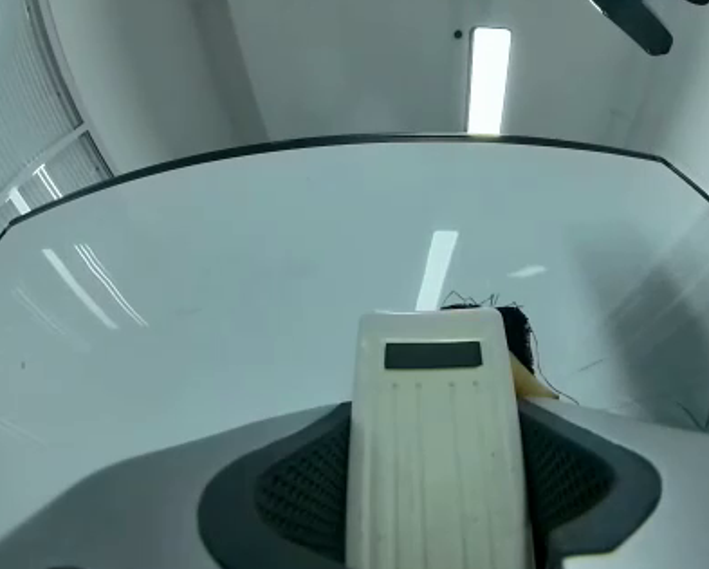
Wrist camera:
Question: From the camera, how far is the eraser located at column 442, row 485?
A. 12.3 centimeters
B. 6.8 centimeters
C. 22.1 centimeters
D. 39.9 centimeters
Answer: B

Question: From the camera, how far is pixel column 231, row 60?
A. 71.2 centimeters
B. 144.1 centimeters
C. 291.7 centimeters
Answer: B

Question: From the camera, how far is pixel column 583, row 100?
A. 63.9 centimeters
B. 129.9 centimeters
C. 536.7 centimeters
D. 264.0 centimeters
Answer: B

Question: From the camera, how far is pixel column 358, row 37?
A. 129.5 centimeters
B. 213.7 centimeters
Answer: A

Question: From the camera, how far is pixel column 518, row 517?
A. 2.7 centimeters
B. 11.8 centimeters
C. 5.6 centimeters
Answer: C

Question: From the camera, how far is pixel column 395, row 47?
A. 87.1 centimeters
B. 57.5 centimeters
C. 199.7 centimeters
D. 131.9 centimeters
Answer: D

